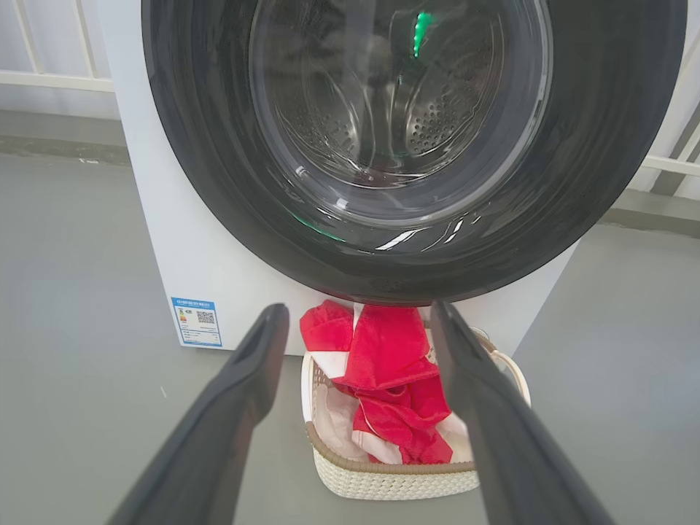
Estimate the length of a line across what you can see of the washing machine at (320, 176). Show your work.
Physical size ≈ 56.9 cm
Edge pixels: (135, 176), (631, 176)
Apparent size = 631 - 135 = 496 px
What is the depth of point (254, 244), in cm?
45.8
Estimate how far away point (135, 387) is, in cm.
59.7
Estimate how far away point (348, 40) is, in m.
0.383
